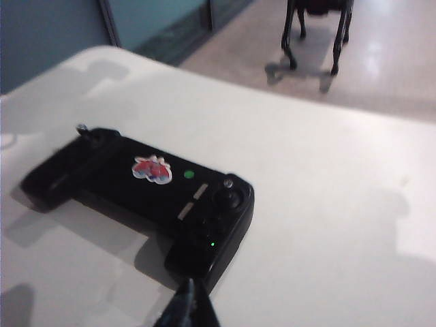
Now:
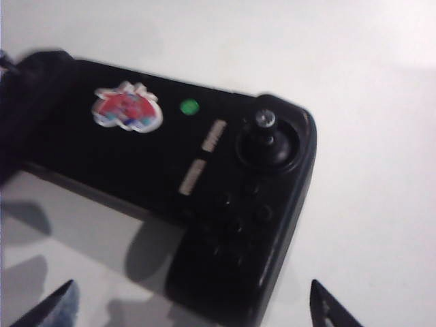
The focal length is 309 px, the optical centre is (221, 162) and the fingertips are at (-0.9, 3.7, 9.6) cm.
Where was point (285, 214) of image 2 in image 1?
[232, 231]
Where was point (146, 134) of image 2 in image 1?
[161, 185]
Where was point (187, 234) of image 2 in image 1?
[179, 237]
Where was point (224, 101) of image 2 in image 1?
[208, 174]
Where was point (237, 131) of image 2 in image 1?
[213, 189]
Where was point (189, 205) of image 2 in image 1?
[182, 224]
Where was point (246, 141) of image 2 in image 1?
[217, 195]
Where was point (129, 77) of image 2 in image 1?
[156, 152]
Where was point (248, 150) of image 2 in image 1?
[218, 200]
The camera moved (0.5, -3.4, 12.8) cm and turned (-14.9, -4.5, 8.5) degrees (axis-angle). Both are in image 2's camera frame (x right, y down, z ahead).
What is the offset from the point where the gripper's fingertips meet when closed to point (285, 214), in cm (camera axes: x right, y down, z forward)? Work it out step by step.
Same point in image 1: (232, 231)
Lens distortion: small
Corrected for the turn = (232, 231) rotated by (14.9, 4.5, -8.5) degrees = (260, 146)
Shift in y = 146 - 214 = -68 px
Pixels from centre = 146 - 162 = -16 px
Depth = (focal length · move down - pixels from centre · move ahead) / shift = (309 · (-3.4) - (-16) · 12.8) / (-68) = (-1050.6 - (-204.8)) / (-68) = -845.8 / (-68) = 12.4 cm
Right of the camera = (x - centre x) · depth / focal length = (285 - 221) · 12.4 / 309 = 2.6 cm
Down from the camera = (y - centre y) · depth / focal length = (214 - 162) · 12.4 / 309 = 2.1 cm
From the fingertips = (right, down, depth) - fingertips = (2.6, 2.1, 12.4) - (-0.9, 3.7, 9.6) = (3.5, -1.6, 2.8) cm
Between the fingers? no
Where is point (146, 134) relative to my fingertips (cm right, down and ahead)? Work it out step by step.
Same point in image 1: (161, 185)
Lens distortion: small
Corrected for the turn = (161, 185) rotated by (14.9, 4.5, -8.5) degrees = (183, 111)
Shift in x = 183 - 146 = 37 px
Pixels from centre = 183 - 221 = -38 px
Depth = (focal length · move right - pixels from centre · move ahead) / shift = (309 · 0.5 - (-38) · 12.8) / 37 = (154.5 - (-486.4)) / 37 = 640.9 / 37 = 17.3 cm
Right of the camera = (x - centre x) · depth / focal length = (146 - 221) · 17.3 / 309 = -4.2 cm
Down from the camera = (y - centre y) · depth / focal length = (134 - 162) · 17.3 / 309 = -1.6 cm
From the fingertips = (right, down, depth) - fingertips = (-4.2, -1.6, 17.3) - (-0.9, 3.7, 9.6) = (-3.3, -5.3, 7.7) cm
Between the fingers? no
